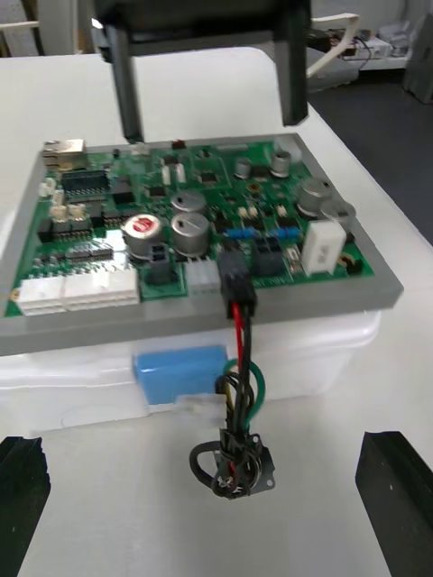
[INFO] the round socket near (236, 471) vs the spot at pixel (364, 93) farther: the spot at pixel (364, 93)
[INFO] the spot at pixel (336, 74) observed depth: 158.2 cm
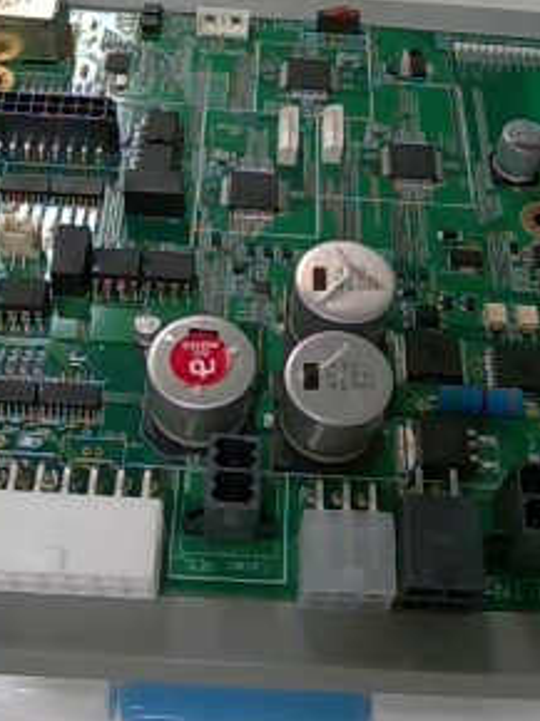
[INFO] the board near (319, 334) vs the spot at pixel (237, 220) farther: the spot at pixel (237, 220)
[INFO] the spot at pixel (294, 555) observed depth: 16.0 cm
